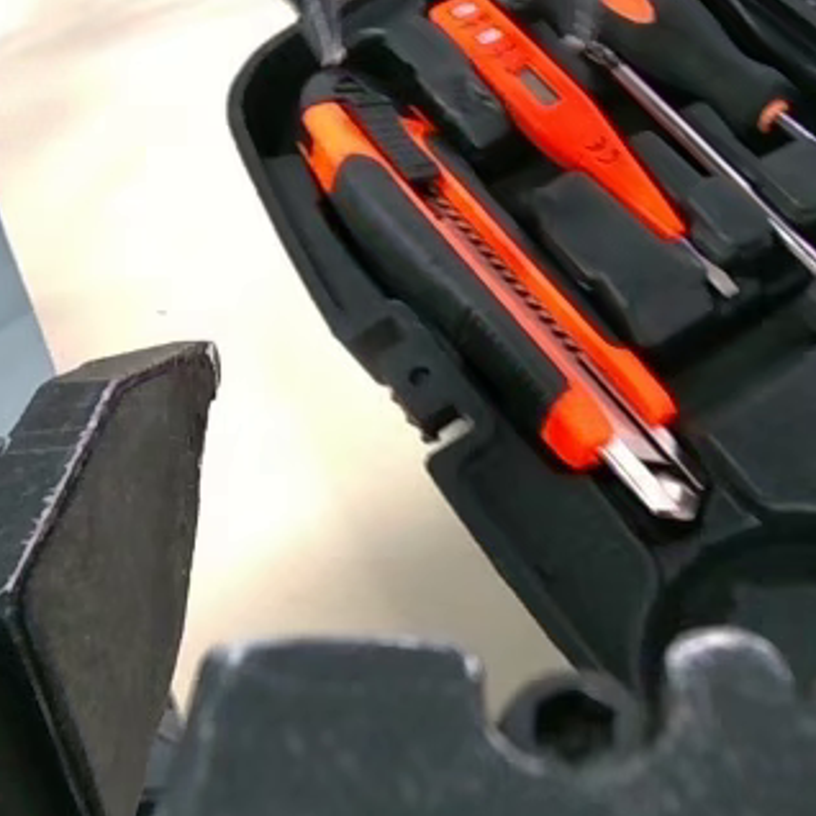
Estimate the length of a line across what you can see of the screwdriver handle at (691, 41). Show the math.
True span: about 2.1 cm
Edge pixels: (660, 80), (712, 16)
Span in pixels = sqrt((712 - 660)^2 + (80 - 16)^2) = 82 px
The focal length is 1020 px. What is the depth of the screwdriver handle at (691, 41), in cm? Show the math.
Depth = focal length * true span / span in pixels = 1020 * 2.1 / 82 = 26.1 cm
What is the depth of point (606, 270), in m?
0.23
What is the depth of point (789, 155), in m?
0.23
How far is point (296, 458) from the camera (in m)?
0.24
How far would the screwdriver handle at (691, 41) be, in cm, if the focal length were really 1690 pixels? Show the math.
Depth = focal length * true span / span in pixels = 1690 * 2.1 / 82 = 43.3 cm
